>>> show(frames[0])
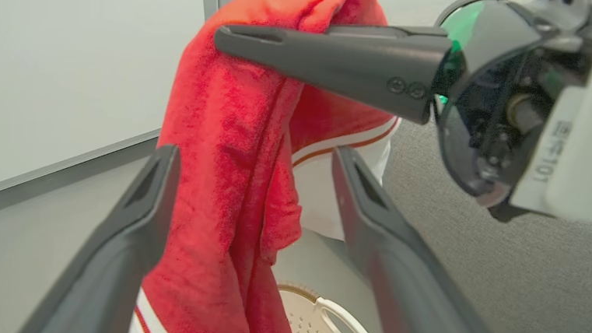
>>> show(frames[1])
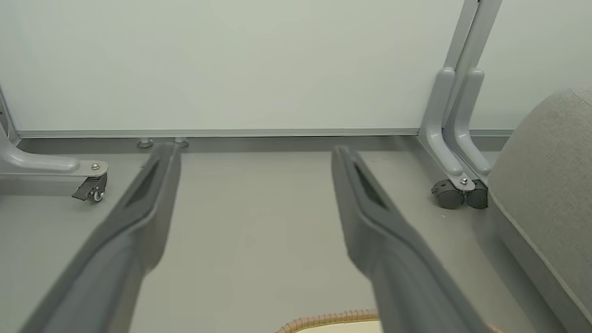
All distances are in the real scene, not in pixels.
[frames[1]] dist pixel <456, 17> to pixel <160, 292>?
Around 77 cm

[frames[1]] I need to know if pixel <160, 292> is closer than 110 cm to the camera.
Yep

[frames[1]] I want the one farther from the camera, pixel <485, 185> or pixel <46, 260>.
Pixel <485, 185>

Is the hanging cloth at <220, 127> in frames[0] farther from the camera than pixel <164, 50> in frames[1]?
Nope

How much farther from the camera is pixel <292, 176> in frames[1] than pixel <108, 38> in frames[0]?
21 cm

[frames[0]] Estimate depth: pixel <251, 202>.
Around 15 cm

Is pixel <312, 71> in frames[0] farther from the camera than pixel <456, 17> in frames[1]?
Nope

